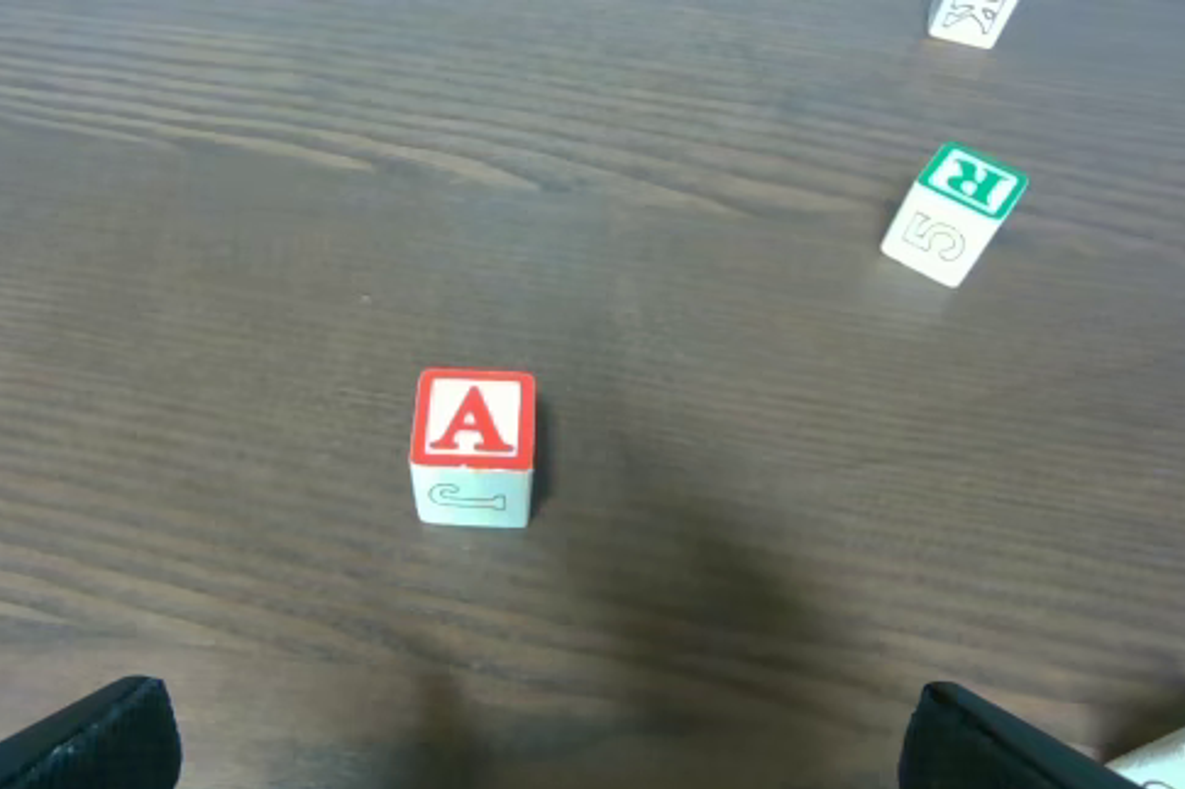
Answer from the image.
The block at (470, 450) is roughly 3.0 cm across.
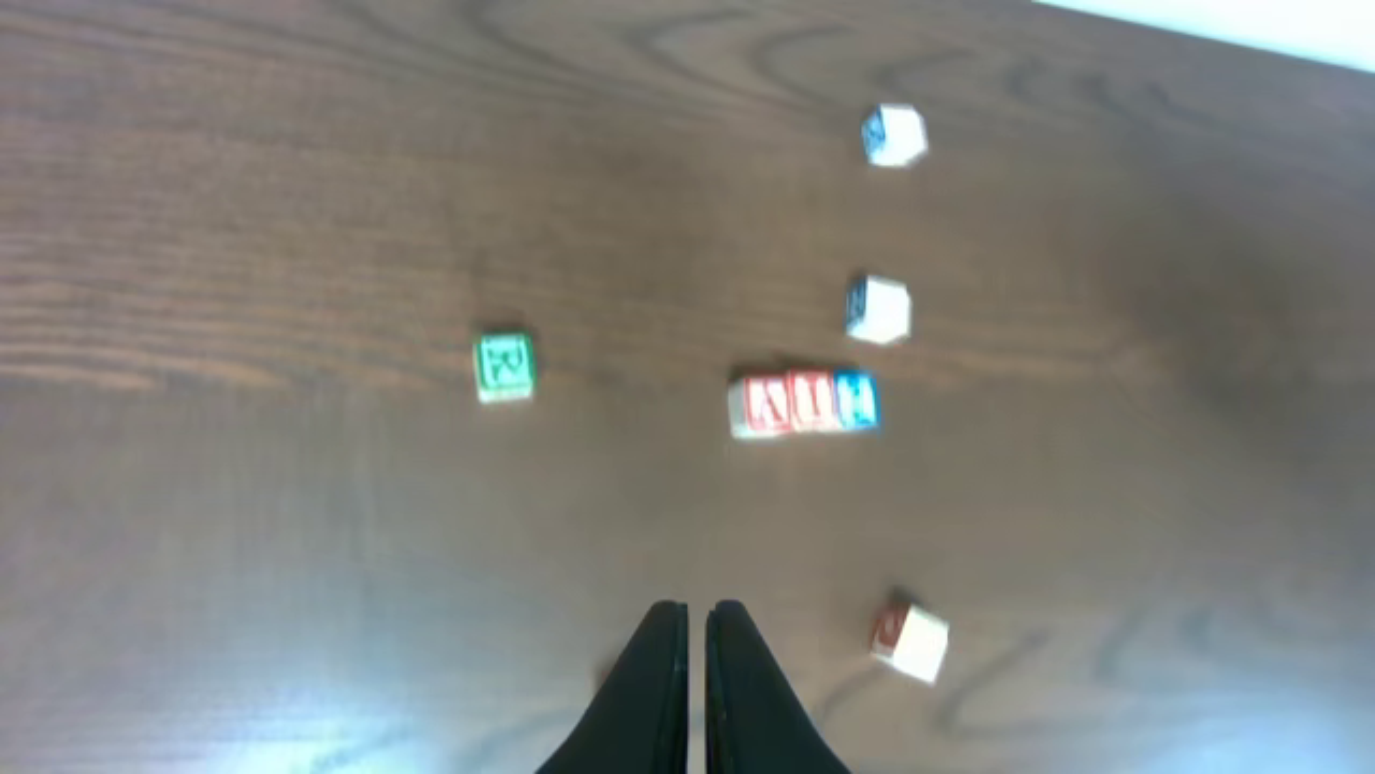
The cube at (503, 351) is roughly 3.1 cm across.
